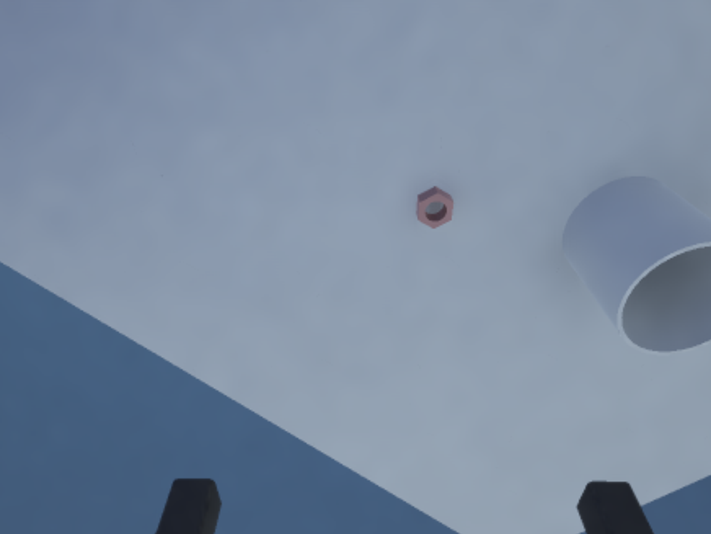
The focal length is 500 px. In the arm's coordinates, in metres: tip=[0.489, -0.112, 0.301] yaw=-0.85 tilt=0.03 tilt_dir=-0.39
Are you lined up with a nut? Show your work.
Nut: at (439, 216)
Going straight down, the gripper lands at: (361, 139)
Offset right in the image ≈ 0.060 m
Offset up in the image ≈ -0.057 m
Image right, in the arm's axes = (cos(yaw), sin(yaw)) = (cos(-0.85), sin(-0.85)) = (0.660, -0.751)
Image up, in the arm's axes = (-sin(yaw), cos(yaw)) = (0.751, 0.660)
Move = offset right × image right + offset up × image up = 0.060 × (0.660, -0.751) + (-0.057) × (0.751, 0.660) = (-0.003, -0.083) m
New position = tip + move = (0.489, -0.112) + (-0.003, -0.083) = (0.486, -0.195) m
Length of the move = √((-0.003)² + (-0.083)²) = 0.083 m
Lined up (within 0.02 m)? 0.083 ≥ 0.02, so no
